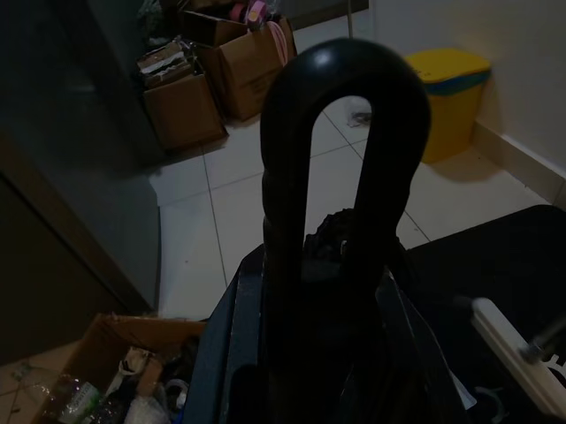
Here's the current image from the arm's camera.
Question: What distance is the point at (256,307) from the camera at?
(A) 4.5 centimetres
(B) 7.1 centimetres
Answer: B

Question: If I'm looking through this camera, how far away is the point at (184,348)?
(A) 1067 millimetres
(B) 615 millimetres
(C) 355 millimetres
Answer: B

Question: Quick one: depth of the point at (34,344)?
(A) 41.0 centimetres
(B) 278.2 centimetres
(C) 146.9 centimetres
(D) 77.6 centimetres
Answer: D

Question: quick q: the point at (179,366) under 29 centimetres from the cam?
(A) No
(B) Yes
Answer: A

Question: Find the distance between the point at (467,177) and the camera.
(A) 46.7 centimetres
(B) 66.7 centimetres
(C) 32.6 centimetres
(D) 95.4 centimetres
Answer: D

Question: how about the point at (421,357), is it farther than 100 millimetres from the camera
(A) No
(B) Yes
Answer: A

